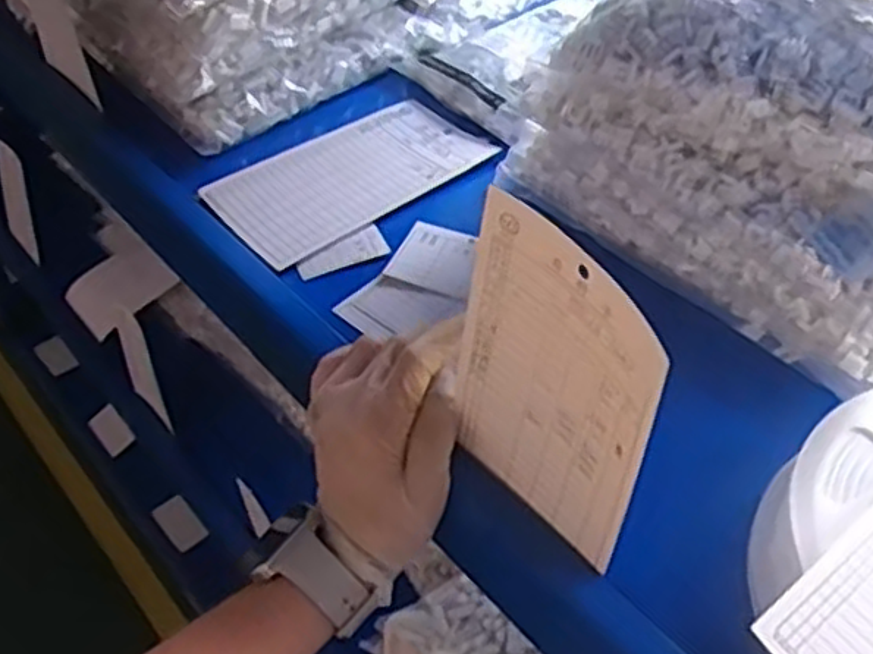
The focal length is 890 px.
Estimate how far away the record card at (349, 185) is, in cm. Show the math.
Edges: (198, 195), (499, 149)
Real size: about 19.6 cm
Size in pixels = sqrt((499 - 198)^2 + (195 - 149)^2) = 304 px
Depth = focal length * real size / size in pixels = 890 * 19.6 / 304 = 57.4 cm
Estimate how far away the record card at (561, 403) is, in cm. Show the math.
Edges: (490, 188), (604, 571)
Real size: about 15.6 cm
Size in pixels = sqrt((604 - 490)^2 + (571 - 188)^2) = 400 px
Depth = focal length * real size / size in pixels = 890 * 15.6 / 400 = 34.7 cm
